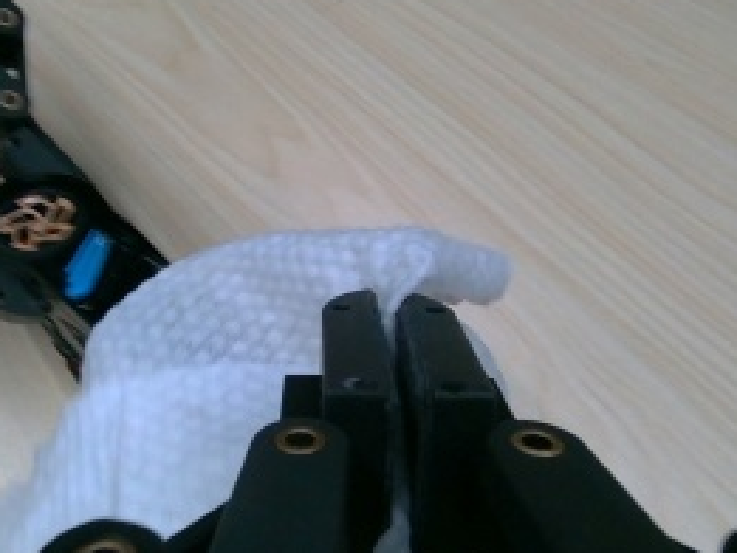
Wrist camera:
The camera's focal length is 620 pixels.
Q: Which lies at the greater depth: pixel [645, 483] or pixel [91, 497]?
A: pixel [645, 483]
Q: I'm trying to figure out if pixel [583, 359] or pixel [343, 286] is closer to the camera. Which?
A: pixel [343, 286]
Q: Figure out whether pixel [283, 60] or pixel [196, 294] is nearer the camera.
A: pixel [196, 294]
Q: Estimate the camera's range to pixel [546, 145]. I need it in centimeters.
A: around 25.8 cm
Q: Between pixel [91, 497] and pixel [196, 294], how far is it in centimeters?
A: around 3.8 cm
